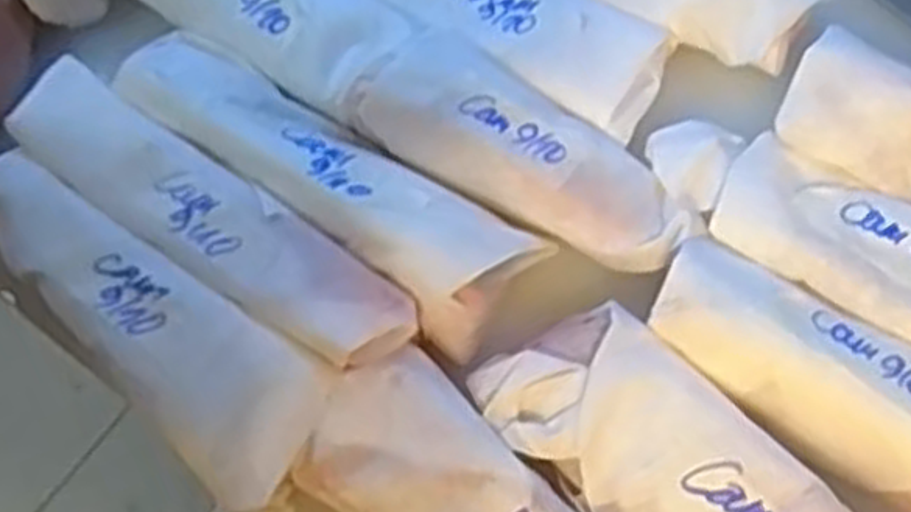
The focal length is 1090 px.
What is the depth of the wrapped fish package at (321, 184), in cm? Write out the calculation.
Endpoints: (161, 36), (501, 299)
Actual span ≈ 17.7 cm
Span in pixels = √((501 - 161)² + (299 - 36)²) = 430 px
Depth = focal length · actual span / span in pixels = 1090 · 17.7 / 430 = 44.9 cm
